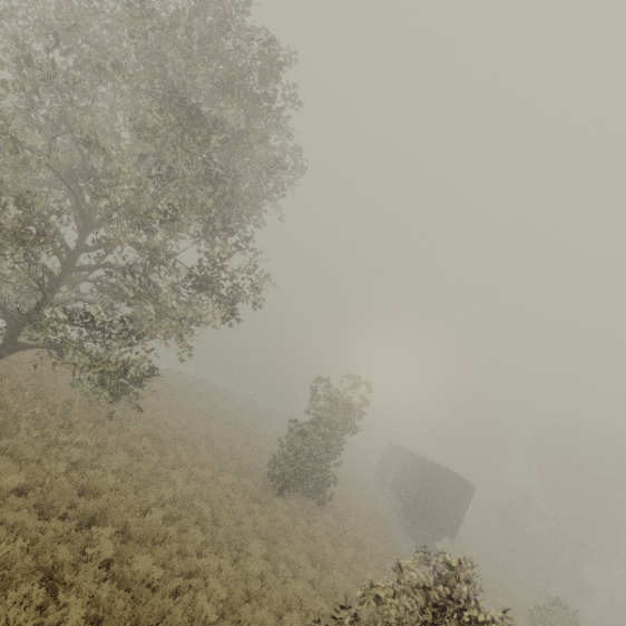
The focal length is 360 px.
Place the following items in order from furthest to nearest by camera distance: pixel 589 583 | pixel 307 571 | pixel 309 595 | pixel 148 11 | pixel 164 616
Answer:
pixel 589 583, pixel 307 571, pixel 309 595, pixel 148 11, pixel 164 616

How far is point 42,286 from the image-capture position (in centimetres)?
1043

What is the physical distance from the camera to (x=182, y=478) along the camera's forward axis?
12.9 meters

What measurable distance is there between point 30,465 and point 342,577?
1043 cm

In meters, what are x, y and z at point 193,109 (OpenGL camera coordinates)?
(-2.73, 4.62, -8.24)

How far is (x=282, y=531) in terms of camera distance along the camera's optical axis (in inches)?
535

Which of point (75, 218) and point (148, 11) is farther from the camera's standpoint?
point (75, 218)

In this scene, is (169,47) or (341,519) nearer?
(169,47)

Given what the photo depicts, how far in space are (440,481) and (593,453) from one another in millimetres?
26817

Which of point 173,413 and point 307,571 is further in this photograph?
point 173,413

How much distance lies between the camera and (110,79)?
388 inches

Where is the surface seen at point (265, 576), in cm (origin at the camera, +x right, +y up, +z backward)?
(-137, -767, -1016)

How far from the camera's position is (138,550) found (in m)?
8.30

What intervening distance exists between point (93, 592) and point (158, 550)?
89.1 inches

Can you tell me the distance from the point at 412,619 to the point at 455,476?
792 inches

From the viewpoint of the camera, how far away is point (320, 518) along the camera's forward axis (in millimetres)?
17522

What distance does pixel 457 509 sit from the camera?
938 inches

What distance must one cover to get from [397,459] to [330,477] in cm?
2528

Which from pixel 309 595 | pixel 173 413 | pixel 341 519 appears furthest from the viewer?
pixel 173 413

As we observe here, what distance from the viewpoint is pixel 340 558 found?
14.1 m
